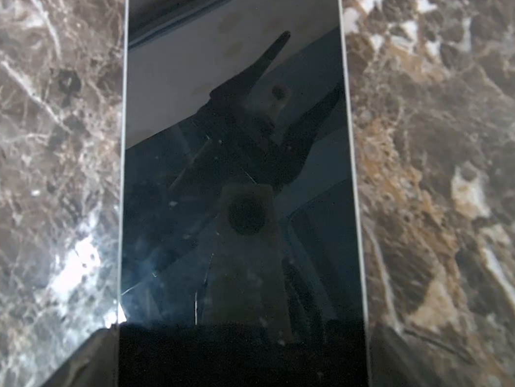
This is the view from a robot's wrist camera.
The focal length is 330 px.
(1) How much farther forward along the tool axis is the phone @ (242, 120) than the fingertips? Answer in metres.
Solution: About 0.04 metres, forward only.
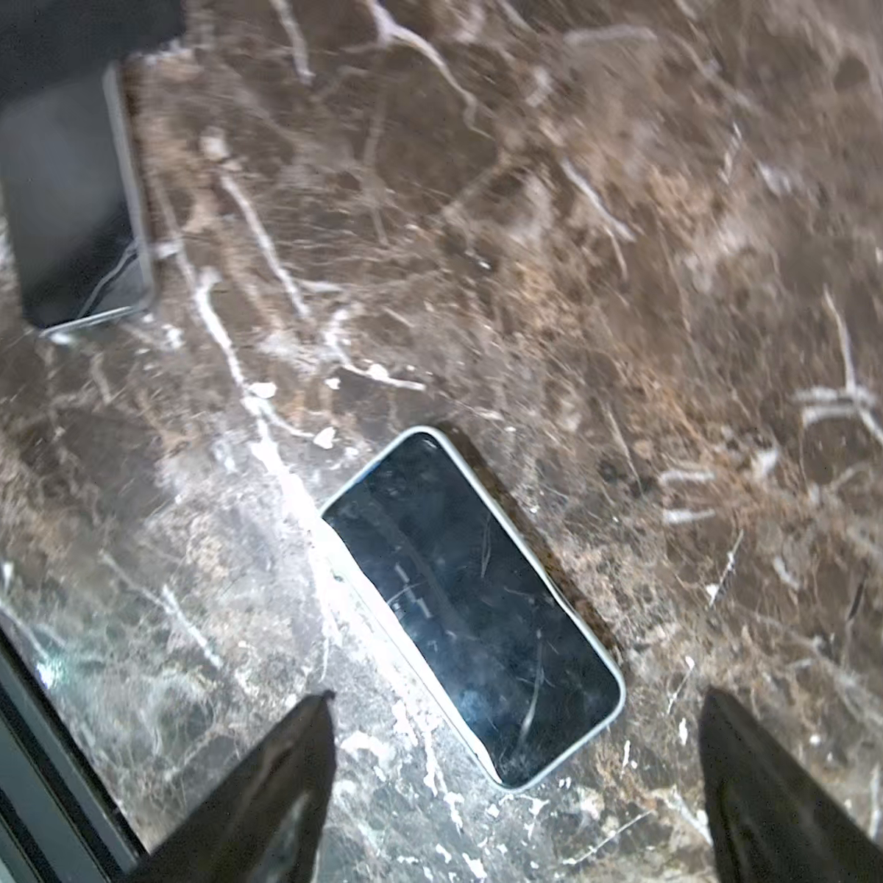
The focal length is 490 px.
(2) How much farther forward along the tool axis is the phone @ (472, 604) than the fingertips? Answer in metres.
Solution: About 0.11 metres, forward only.
